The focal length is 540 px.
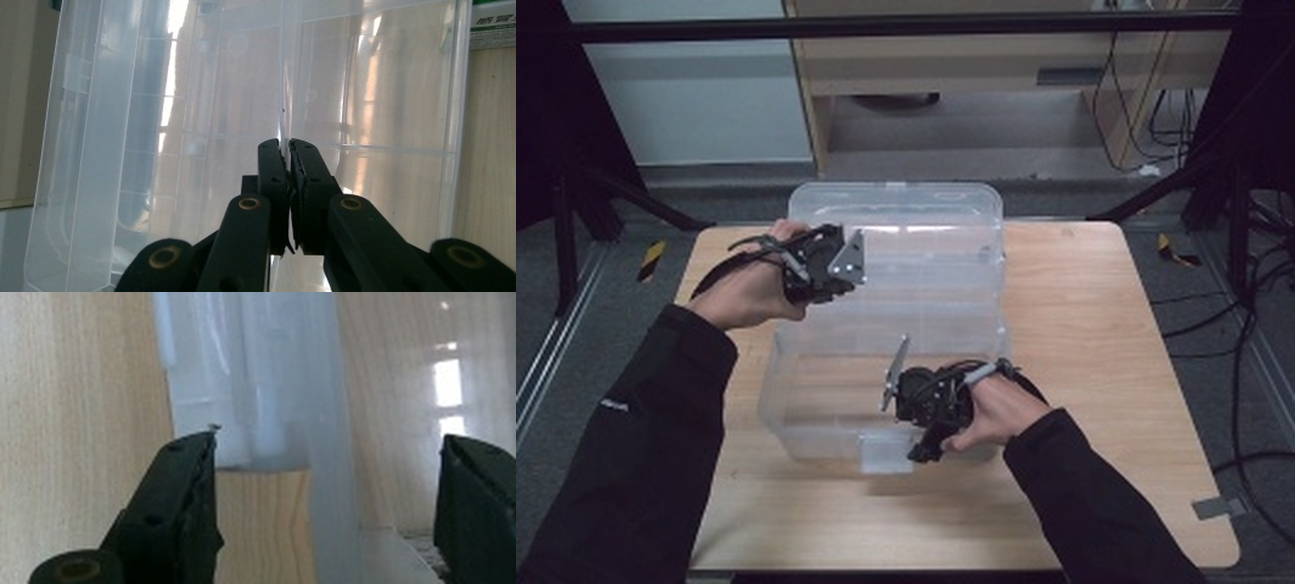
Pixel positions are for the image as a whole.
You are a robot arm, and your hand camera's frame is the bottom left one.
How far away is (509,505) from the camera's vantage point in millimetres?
77

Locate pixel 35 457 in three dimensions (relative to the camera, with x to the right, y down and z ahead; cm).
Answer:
(-7.1, 0.6, 17.7)

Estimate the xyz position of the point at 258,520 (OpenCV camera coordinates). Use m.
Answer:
(0.000, 0.026, 0.170)

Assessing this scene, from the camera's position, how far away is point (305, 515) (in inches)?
6.65

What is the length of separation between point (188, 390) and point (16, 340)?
0.059 metres

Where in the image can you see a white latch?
[212, 305]

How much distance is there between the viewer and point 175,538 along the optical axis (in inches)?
2.91

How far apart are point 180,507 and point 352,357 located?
10.3 cm

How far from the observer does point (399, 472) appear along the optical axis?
6.51 inches

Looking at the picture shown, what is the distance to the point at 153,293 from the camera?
0.170 meters

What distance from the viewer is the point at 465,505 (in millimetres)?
90

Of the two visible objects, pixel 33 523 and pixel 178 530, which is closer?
pixel 178 530

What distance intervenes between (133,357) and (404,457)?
9.1 cm

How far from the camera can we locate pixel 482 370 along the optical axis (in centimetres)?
16.2

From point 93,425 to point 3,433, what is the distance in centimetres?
3.0

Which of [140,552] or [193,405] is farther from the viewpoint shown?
[193,405]

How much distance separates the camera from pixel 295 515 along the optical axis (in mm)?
169

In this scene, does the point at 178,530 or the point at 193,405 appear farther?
the point at 193,405
